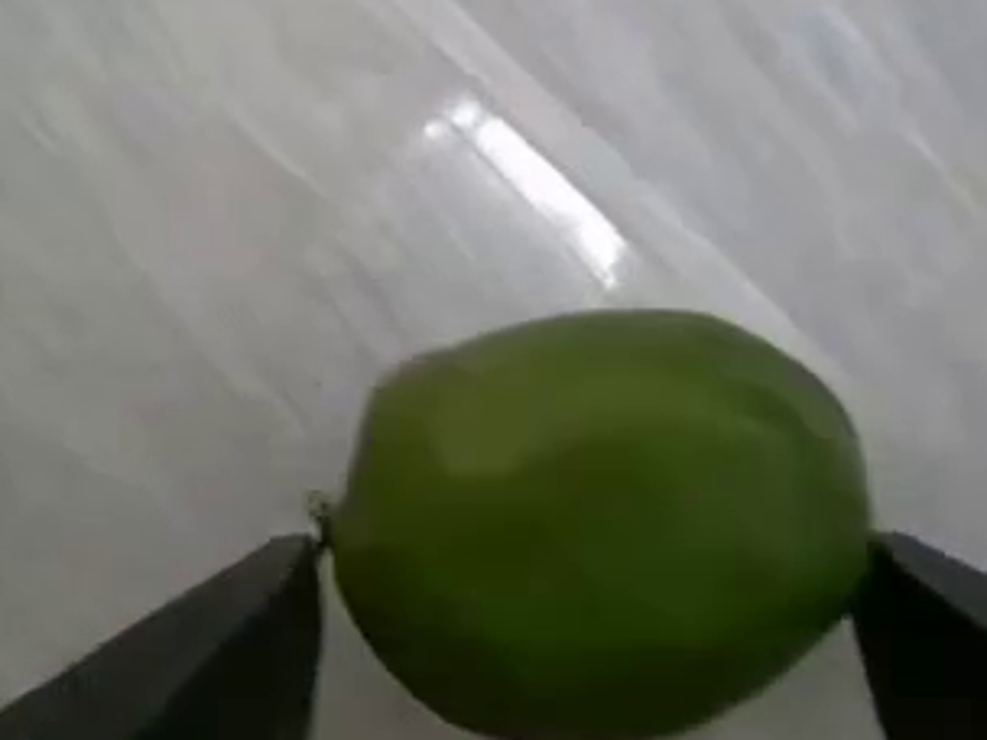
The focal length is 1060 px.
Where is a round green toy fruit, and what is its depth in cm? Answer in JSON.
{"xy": [602, 520], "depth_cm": 9.2}
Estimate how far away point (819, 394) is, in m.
0.101
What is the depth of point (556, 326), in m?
0.102
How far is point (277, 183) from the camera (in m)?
0.133
